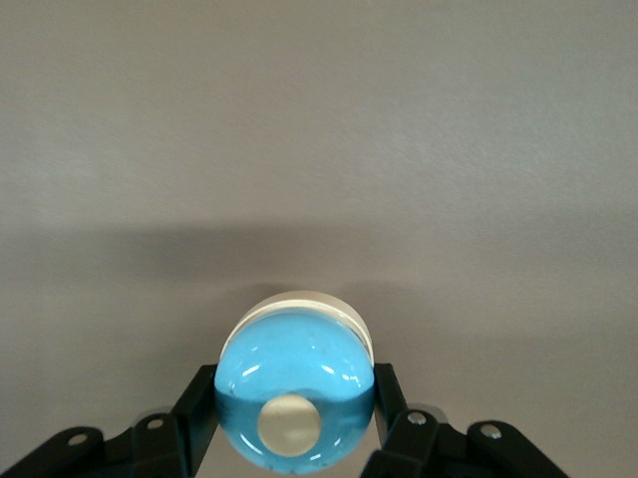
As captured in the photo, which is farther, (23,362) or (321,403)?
(23,362)

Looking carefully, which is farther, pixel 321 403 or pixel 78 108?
pixel 78 108

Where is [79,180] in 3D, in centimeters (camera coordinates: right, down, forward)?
(-12.8, -3.2, 20.2)

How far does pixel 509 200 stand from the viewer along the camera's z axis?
0.197 metres

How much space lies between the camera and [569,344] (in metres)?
0.203

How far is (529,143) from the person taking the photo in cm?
19.4

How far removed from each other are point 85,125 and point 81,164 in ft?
0.067

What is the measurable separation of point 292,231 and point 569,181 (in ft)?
0.474

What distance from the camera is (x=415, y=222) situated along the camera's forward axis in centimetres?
19.9

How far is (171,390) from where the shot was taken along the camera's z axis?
211 mm

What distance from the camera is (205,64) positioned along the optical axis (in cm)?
19.5

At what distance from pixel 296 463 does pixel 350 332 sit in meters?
0.046

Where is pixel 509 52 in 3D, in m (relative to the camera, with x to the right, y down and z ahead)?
(0.094, -0.094, 0.190)

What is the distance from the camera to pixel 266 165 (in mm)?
199

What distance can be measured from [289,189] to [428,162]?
0.072 m

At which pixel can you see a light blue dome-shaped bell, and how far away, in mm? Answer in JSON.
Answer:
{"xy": [294, 393], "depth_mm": 120}

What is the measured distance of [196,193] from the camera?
7.93 inches
